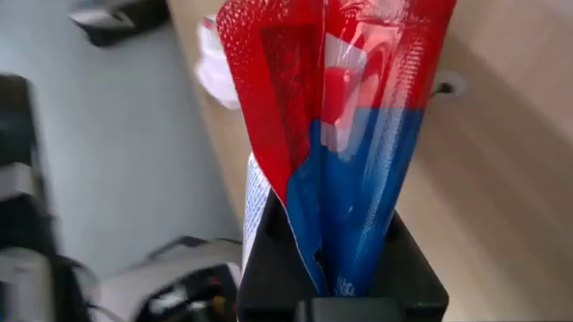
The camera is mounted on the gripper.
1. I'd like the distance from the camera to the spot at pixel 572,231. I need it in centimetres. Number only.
38.1
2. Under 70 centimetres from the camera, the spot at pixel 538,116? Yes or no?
yes
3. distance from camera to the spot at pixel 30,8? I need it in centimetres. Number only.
230.9
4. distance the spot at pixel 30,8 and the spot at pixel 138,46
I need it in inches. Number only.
44.6
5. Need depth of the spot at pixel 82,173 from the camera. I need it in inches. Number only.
58.0
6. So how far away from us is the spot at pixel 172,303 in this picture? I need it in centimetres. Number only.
90.4
